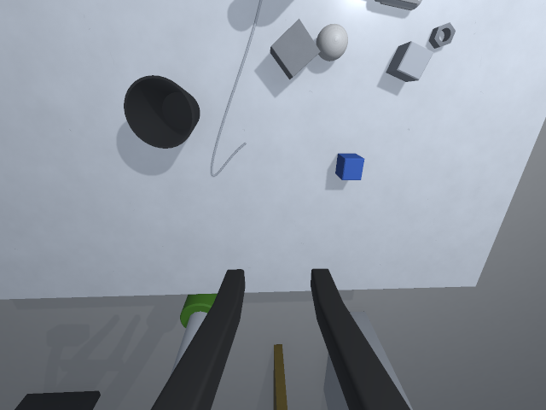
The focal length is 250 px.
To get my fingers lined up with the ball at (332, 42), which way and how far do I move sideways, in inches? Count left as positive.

-2.8

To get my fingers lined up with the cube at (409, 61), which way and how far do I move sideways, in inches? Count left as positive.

-7.2

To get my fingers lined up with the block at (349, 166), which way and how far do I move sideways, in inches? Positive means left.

-4.5

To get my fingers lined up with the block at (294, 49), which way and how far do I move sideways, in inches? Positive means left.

-0.9

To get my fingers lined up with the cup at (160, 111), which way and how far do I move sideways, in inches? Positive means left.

+6.9

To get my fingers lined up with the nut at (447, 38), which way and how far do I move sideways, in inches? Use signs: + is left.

-9.6

